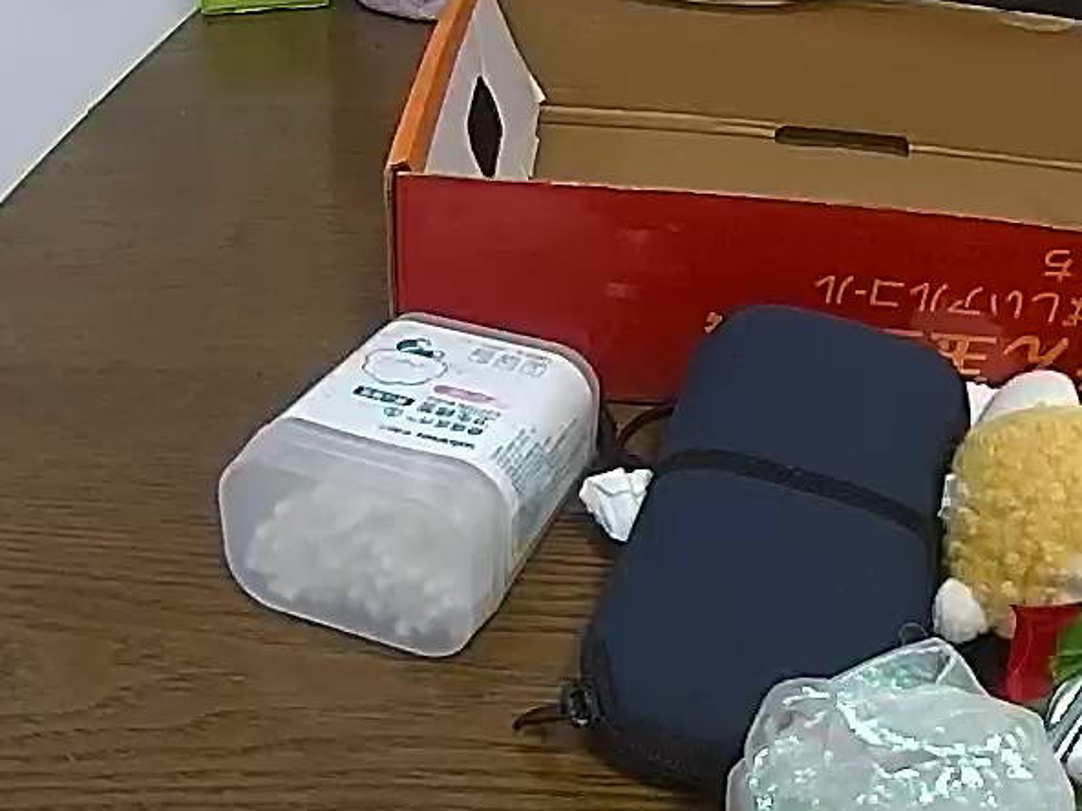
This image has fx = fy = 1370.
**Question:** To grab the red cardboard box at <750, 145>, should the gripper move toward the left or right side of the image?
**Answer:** Right.

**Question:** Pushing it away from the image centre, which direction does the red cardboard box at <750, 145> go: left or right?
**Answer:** Right.

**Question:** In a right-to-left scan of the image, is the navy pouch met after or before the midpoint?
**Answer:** Before.

